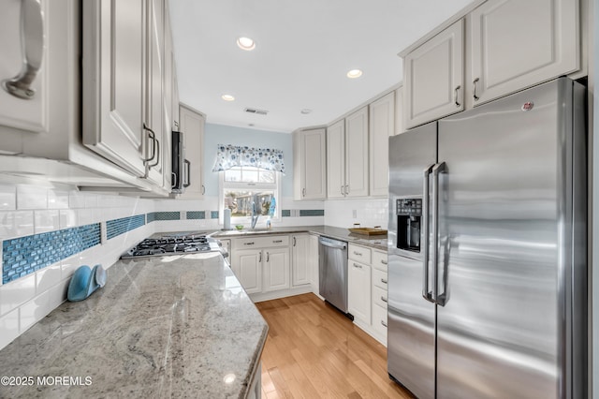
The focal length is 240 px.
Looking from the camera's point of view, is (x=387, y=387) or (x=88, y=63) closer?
(x=88, y=63)

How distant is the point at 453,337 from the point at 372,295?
981mm

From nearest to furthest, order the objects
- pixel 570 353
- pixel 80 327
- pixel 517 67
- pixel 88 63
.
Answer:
pixel 88 63
pixel 80 327
pixel 570 353
pixel 517 67

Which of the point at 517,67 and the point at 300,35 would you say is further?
the point at 300,35

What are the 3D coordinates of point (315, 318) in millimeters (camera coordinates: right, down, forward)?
(181, 1315, 2674)

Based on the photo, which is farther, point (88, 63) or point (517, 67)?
point (517, 67)

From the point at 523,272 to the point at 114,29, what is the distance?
60.5 inches

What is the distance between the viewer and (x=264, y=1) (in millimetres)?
1365

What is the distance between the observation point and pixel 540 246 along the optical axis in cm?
97

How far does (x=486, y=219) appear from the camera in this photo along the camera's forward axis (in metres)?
1.14

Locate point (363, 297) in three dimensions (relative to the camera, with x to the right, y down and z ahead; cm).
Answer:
(62, 95, 236)

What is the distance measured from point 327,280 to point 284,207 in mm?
1327

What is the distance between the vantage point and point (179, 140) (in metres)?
1.73

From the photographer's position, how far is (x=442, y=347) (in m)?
1.34

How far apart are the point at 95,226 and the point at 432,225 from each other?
180 centimetres

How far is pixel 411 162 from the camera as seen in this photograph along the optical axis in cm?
154

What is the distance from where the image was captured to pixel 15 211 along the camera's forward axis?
0.71m

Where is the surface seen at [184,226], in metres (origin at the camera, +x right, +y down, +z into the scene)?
(-1.51, 0.35, 3.20)

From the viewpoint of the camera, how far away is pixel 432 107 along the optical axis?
157 cm

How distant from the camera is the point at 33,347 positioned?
2.17 feet

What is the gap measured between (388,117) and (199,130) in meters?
2.18

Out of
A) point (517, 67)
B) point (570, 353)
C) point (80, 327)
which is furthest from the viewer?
point (517, 67)

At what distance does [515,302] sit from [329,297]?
206 cm
